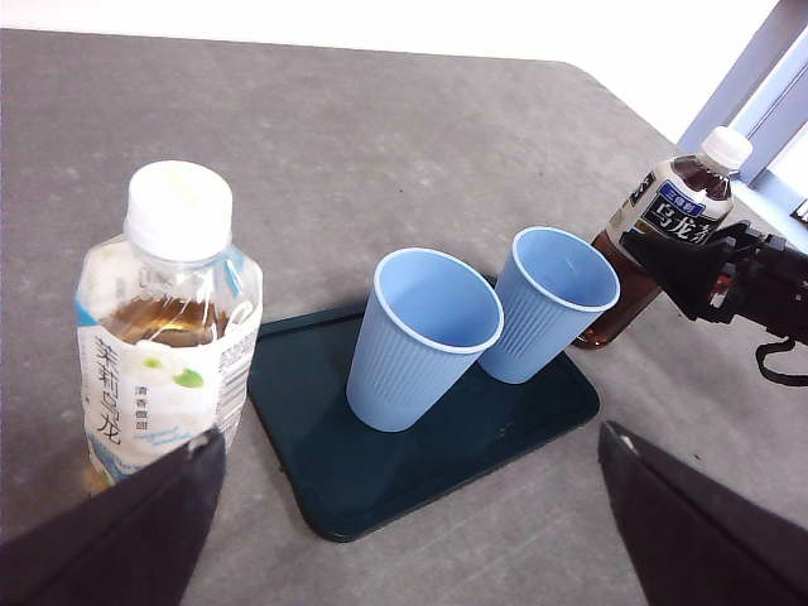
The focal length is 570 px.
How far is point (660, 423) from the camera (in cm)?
50.1
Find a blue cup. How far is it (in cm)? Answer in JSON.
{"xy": [433, 314], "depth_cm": 39.2}
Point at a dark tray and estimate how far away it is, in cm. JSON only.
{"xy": [357, 476], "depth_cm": 36.6}
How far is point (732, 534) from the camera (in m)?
0.08
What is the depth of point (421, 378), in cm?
33.8
